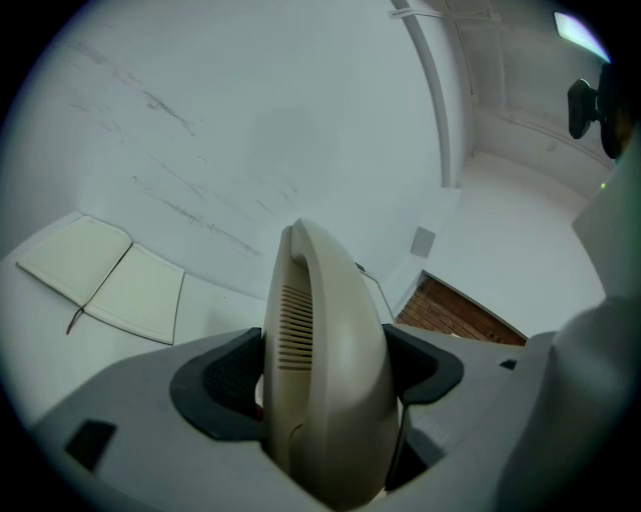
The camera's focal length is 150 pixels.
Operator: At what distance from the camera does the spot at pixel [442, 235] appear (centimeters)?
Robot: In camera coordinates, the spot at pixel [442, 235] has a depth of 103.7 centimeters.
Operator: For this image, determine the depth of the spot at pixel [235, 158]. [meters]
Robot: The z-distance from the camera to the spot at pixel [235, 158] is 0.284 meters.
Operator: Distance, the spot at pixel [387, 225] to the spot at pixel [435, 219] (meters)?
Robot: The actual distance between the spot at pixel [387, 225] and the spot at pixel [435, 219] is close to 0.581 meters.
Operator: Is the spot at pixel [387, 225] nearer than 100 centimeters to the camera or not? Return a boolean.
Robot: True
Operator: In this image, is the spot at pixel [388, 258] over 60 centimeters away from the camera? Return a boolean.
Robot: True
